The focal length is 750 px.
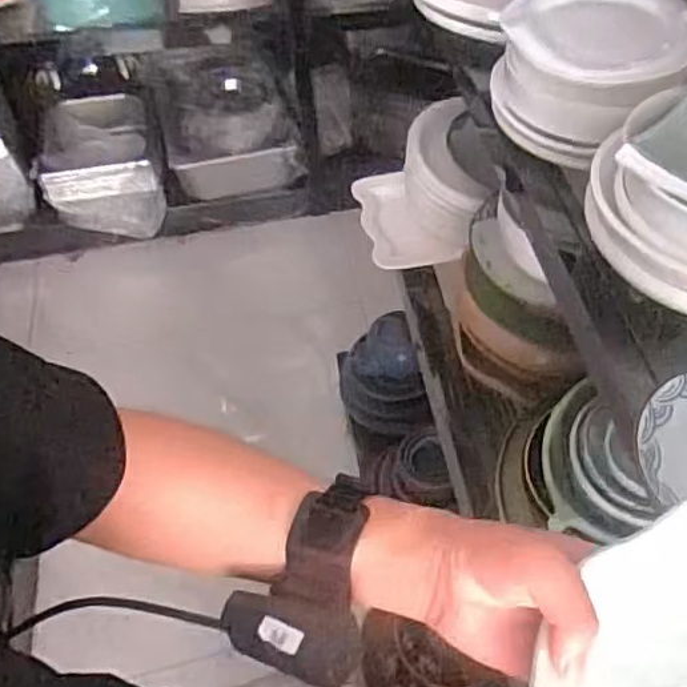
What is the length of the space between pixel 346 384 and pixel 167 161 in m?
0.991

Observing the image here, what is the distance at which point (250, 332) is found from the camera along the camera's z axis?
2359 millimetres

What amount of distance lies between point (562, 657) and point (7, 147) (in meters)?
2.197

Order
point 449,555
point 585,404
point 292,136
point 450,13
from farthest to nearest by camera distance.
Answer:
point 292,136, point 450,13, point 585,404, point 449,555

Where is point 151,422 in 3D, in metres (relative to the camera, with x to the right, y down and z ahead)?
(-0.104, 0.044, 0.445)

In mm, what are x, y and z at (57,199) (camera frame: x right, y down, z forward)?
(-742, -389, 2152)

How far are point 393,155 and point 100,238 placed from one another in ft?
2.842

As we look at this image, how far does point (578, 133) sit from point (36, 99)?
2309 millimetres

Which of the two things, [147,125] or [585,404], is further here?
[147,125]

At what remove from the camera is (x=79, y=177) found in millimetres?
2088

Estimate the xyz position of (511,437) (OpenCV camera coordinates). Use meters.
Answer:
(0.227, 0.125, 0.975)

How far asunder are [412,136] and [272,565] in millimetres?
956

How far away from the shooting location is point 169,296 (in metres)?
2.371

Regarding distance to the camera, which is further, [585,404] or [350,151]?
[350,151]

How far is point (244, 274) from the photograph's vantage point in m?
2.316

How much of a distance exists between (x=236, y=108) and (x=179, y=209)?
34.3cm

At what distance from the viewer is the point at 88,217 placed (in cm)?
219.4

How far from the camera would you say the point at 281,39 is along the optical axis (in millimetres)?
2044

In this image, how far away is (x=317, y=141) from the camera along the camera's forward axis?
221.1cm

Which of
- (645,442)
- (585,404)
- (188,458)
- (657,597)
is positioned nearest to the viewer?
(657,597)

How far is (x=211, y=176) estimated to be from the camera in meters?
2.249

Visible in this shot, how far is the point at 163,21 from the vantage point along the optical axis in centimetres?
189.2

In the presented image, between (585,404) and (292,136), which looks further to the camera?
(292,136)
